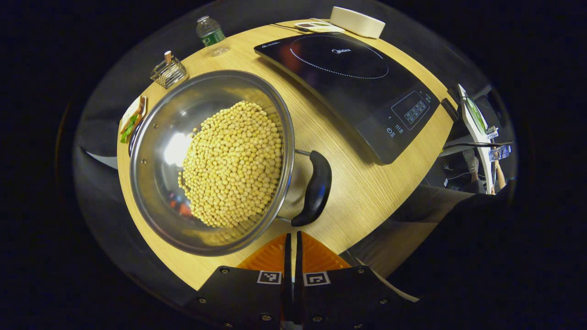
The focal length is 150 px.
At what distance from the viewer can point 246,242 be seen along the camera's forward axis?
0.11 m

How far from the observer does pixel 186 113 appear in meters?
0.18

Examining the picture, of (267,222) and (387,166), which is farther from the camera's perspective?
(387,166)

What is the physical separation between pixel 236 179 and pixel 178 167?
0.379ft

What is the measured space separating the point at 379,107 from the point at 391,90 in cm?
5.3

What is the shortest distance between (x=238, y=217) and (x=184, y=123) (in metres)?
0.19

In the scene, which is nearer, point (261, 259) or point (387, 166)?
point (261, 259)

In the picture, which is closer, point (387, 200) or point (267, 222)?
point (267, 222)

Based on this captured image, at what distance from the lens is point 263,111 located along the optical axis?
6.90 inches

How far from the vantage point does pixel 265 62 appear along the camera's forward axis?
0.692 ft

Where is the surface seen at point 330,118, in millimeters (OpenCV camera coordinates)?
(52, -78, 187)

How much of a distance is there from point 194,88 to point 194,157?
4.67 inches

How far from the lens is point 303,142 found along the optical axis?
18.5 centimetres

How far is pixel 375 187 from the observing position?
0.17m

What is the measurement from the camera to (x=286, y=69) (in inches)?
6.39

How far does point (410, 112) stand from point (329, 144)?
133 mm

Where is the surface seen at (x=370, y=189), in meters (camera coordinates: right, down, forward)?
(0.104, 0.033, 0.176)

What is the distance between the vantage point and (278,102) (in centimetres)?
12.2

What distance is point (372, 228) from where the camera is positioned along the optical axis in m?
0.17

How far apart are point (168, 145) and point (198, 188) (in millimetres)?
108

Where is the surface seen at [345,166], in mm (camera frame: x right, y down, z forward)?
(67, -2, 180)
